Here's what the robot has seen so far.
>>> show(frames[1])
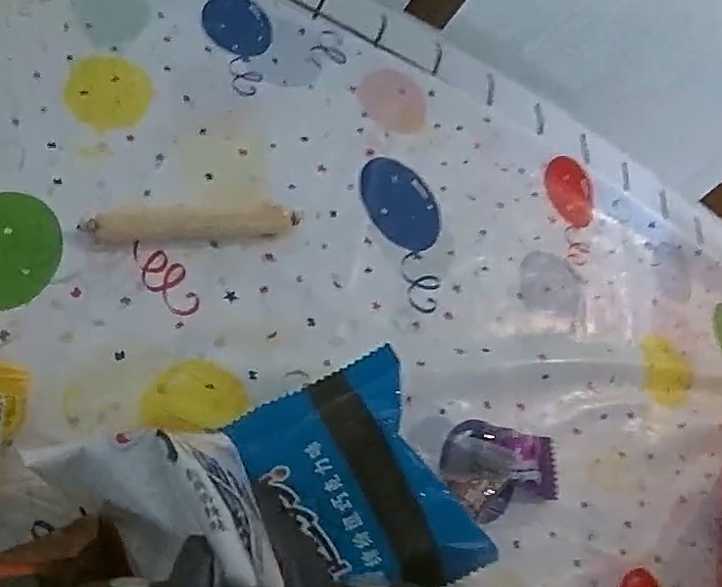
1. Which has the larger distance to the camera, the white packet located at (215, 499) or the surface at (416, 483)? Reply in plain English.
As for the white packet located at (215, 499) and the surface at (416, 483), the farther away is the surface at (416, 483).
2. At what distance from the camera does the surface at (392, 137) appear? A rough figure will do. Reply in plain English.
The z-distance from the camera to the surface at (392, 137) is 36cm.
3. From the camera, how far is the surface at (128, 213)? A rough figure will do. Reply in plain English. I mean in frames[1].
The z-distance from the camera to the surface at (128, 213) is 26cm.
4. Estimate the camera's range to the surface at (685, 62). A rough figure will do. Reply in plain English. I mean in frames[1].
From where the picture was taken, the surface at (685, 62) is about 108cm away.
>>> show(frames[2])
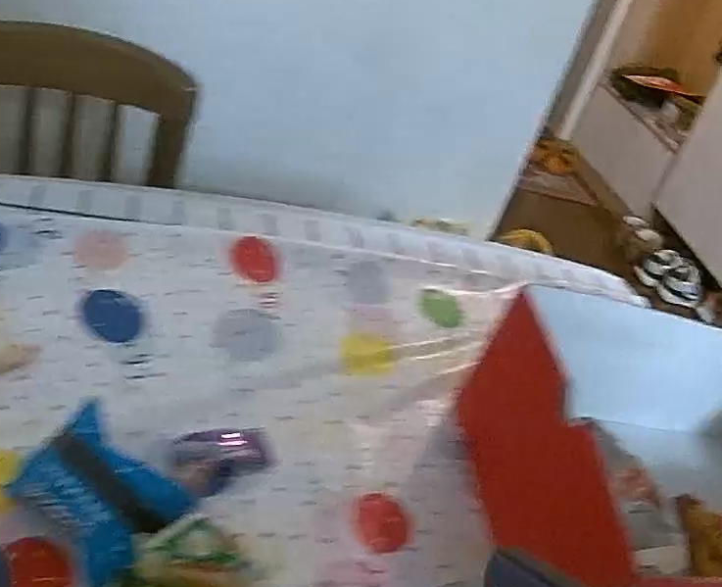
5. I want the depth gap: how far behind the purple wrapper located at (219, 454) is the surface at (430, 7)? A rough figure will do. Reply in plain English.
How much farther the surface at (430, 7) is than the purple wrapper located at (219, 454) from the camera: 79cm.
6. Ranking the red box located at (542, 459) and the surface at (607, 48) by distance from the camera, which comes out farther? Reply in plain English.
Of the red box located at (542, 459) and the surface at (607, 48), the camera is farther from the surface at (607, 48).
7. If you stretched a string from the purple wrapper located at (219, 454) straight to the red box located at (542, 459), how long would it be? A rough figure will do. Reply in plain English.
distance from the purple wrapper located at (219, 454) to the red box located at (542, 459) is roughly 18cm
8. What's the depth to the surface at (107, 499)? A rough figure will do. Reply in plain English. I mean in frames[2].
From the look of it, the surface at (107, 499) is 31cm from the camera.
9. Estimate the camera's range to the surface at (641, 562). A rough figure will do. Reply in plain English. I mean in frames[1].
From where the picture was taken, the surface at (641, 562) is about 31cm away.
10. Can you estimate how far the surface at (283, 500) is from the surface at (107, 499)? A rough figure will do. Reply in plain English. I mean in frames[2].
Going straight from the surface at (107, 499) to the surface at (283, 500) covers 11cm.
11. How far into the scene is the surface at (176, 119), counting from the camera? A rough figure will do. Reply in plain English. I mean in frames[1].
The estimated depth of the surface at (176, 119) from the camera is 30cm.
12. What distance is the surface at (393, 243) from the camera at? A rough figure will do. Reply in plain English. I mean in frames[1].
The surface at (393, 243) has a depth from the camera of 33cm.
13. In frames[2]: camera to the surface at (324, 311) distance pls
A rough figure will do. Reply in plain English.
The depth of the surface at (324, 311) is 53cm.
